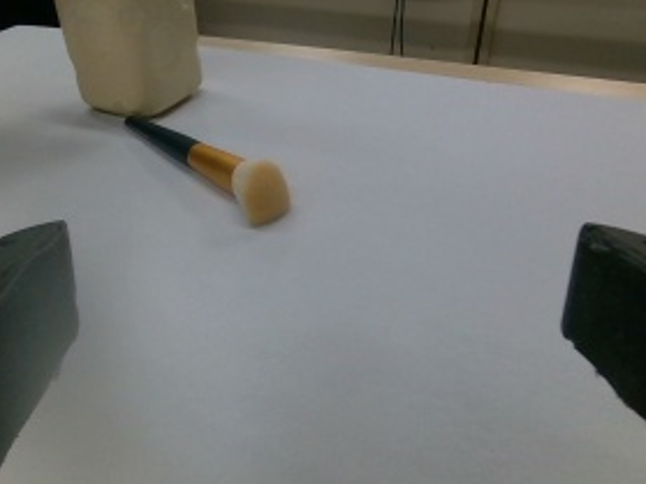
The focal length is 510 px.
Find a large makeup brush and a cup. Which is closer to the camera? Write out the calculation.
Large makeup brush: at (251, 177), depth ≈ 26.5 cm
Cup: at (123, 1), depth ≈ 33.3 cm
Depths: 26.5 < 33.3
Closer: large makeup brush
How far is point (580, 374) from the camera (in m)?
0.182
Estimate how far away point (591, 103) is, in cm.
37.3
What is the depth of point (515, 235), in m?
0.250
